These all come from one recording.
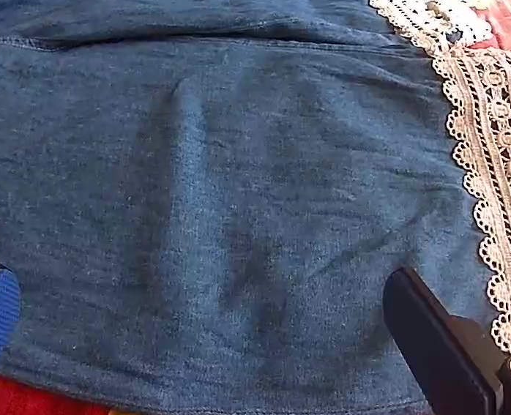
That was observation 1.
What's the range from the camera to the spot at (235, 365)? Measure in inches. 6 inches
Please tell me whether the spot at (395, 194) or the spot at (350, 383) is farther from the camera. The spot at (395, 194)
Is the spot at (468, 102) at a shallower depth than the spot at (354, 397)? No
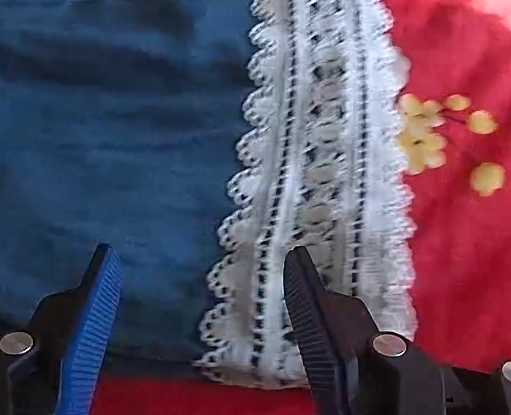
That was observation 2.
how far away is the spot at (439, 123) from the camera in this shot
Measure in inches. 8 inches
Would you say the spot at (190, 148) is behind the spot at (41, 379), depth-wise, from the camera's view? Yes
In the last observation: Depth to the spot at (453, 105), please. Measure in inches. 8 inches
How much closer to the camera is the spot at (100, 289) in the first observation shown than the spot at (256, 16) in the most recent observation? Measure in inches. 2 inches
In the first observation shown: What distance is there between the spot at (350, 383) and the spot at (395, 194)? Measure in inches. 3 inches
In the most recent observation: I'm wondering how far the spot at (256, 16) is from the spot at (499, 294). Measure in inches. 7 inches
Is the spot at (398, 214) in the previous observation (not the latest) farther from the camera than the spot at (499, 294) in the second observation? Yes
